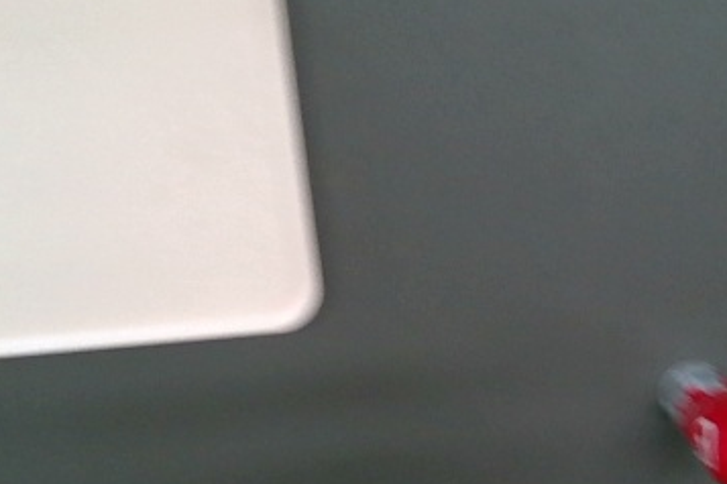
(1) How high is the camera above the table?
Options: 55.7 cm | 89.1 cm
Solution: 55.7 cm
